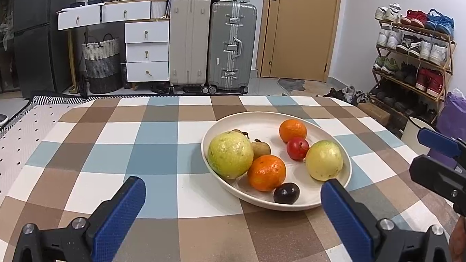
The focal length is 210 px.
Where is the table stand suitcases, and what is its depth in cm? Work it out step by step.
Position in the image: (211, 41)
Edges: (208, 46), (253, 49)
Size in the image = sqrt((253 - 208)^2 + (49 - 46)^2) = 45 px
Actual size ≈ 35.0 cm
Distance = focal length * actual size / size in the image = 210 * 35.0 / 45 = 163.3 cm
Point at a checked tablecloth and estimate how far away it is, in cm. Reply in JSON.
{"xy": [156, 150], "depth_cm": 27.6}
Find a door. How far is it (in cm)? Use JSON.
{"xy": [303, 0], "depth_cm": 190.9}
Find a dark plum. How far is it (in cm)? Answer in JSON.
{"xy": [286, 193], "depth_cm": 19.3}
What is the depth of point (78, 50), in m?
1.459
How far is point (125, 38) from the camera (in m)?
1.344
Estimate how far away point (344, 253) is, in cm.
15.1
